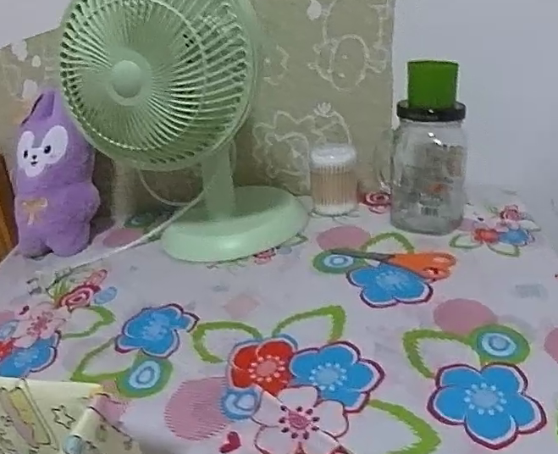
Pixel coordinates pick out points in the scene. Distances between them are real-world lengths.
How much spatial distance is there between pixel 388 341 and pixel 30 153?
519 millimetres

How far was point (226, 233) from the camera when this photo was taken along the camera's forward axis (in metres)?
0.570

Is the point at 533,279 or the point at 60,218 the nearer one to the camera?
the point at 533,279

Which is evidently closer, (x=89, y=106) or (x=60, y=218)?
(x=89, y=106)

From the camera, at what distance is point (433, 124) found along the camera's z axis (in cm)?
51.0

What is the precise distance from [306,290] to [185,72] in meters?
0.227

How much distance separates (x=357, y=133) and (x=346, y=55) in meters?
0.105

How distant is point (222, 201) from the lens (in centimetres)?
60.2

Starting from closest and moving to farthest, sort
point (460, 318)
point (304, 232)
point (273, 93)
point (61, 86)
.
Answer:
point (460, 318), point (61, 86), point (304, 232), point (273, 93)

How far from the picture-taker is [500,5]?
0.574 m

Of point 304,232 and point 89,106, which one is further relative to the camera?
point 304,232

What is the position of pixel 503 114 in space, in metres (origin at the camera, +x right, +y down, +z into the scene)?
(0.280, -0.160, 0.632)

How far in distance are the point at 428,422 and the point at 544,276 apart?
0.232 meters

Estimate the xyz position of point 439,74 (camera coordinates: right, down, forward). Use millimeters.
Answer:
(149, -159, 496)

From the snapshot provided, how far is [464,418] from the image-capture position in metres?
0.307

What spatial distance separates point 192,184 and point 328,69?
235 millimetres

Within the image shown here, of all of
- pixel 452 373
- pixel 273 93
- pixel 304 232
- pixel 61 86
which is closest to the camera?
pixel 452 373

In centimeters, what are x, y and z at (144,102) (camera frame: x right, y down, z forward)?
(-12.4, -11.6, 45.6)

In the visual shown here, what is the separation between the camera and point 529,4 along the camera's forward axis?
0.566 m

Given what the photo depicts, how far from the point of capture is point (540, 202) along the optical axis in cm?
67.0

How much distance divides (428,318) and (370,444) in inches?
5.73

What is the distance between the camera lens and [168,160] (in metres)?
0.514

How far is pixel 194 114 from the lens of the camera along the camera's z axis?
0.462m
